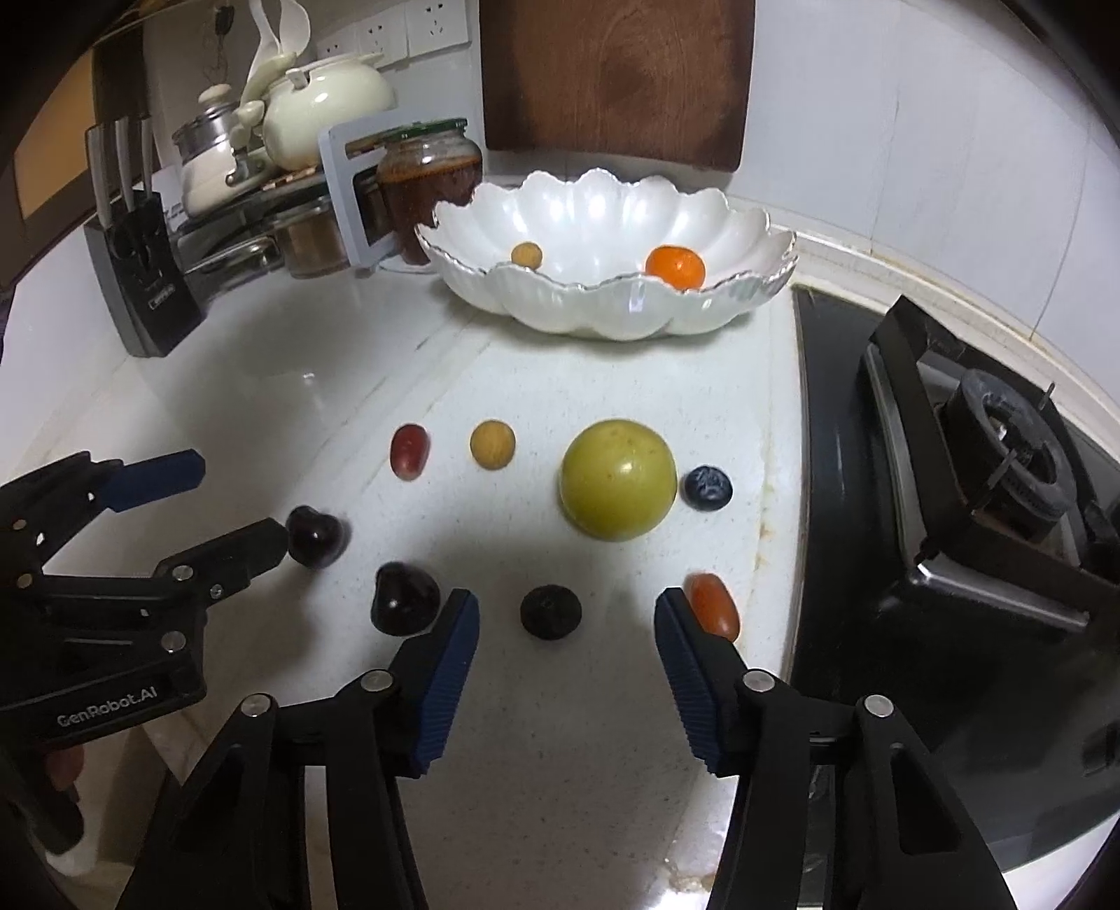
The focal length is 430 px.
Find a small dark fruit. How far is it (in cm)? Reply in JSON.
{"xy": [406, 595], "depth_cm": 14.6}
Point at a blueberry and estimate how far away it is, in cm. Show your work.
Pixel: (705, 488)
Endpoints: (707, 465), (707, 510)
Size in the image = 510 − 465 = 45 px
Physical size ≈ 2.0 cm
Depth = focal length × physical size / size in the image = 430 × 2.0 / 45 = 19.1 cm
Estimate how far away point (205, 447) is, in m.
0.23
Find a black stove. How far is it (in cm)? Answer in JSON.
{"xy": [915, 601], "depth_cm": 14.6}
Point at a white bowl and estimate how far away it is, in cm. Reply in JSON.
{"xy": [596, 225], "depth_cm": 37.1}
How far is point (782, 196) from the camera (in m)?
0.32
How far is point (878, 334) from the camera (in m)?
0.24
